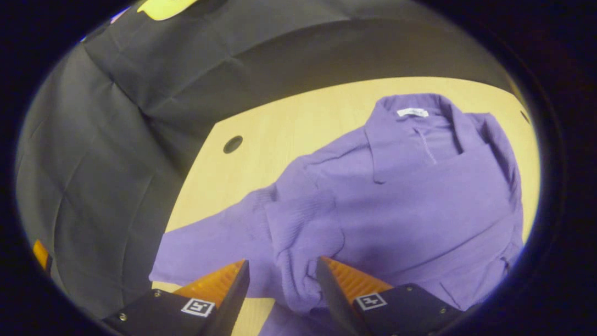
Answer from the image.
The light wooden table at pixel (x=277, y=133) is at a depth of 343 millimeters.
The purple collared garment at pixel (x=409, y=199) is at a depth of 158 millimeters.
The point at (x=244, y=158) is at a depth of 334 millimeters.
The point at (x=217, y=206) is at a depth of 277 millimeters.
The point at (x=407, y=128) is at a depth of 218 millimeters.
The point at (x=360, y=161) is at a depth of 220 millimeters.
